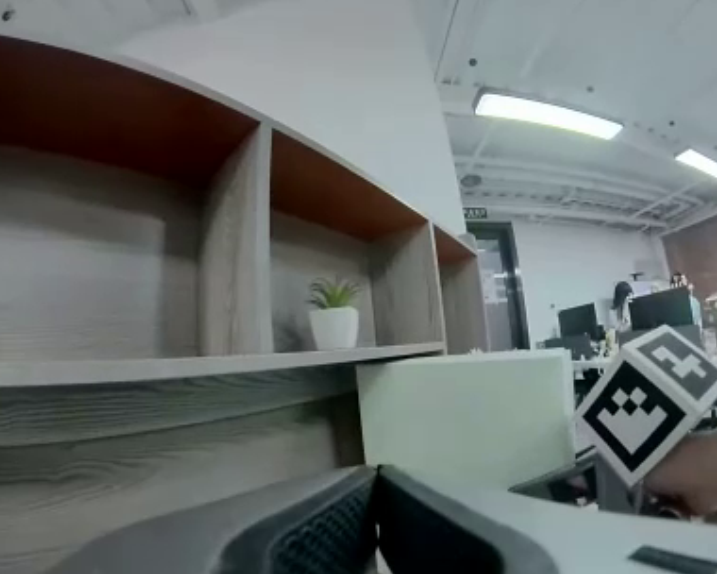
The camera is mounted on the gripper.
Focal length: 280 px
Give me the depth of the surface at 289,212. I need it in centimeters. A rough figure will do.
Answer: 41
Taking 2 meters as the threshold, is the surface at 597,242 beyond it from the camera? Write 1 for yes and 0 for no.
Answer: 1
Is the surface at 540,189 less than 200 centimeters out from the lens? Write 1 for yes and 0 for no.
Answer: 0
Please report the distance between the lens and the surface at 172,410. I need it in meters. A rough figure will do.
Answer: 0.23
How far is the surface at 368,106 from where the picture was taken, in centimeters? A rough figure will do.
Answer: 88
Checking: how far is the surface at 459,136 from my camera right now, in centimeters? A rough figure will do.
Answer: 236
